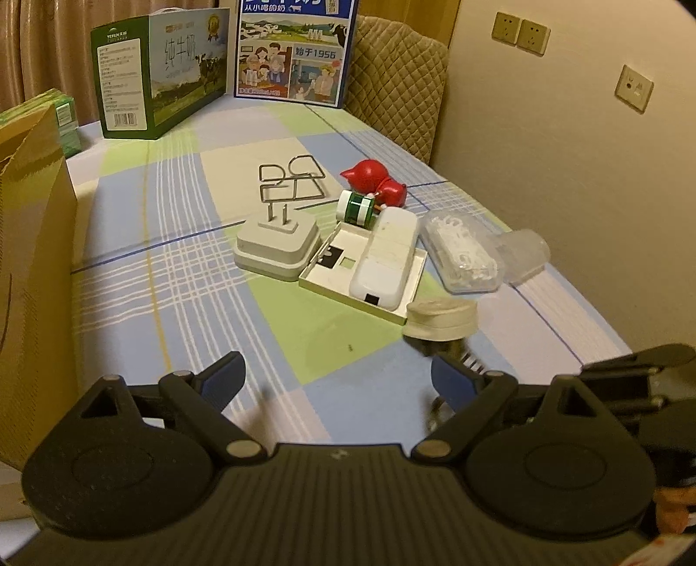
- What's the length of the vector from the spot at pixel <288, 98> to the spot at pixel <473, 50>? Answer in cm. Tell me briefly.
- That's roughly 59.9 centimeters.
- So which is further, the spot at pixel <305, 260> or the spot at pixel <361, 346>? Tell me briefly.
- The more distant is the spot at pixel <305, 260>.
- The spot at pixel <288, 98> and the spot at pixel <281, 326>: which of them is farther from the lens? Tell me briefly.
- The spot at pixel <288, 98> lies farther out.
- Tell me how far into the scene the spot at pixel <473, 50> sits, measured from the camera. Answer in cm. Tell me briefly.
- The depth is 72.5 centimeters.
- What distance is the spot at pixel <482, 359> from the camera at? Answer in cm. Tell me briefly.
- 22.6 centimeters.
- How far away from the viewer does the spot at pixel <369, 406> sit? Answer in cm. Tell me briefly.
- That's 19.2 centimeters.
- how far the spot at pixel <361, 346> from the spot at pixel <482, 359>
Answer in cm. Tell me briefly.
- Roughly 9.5 centimeters.
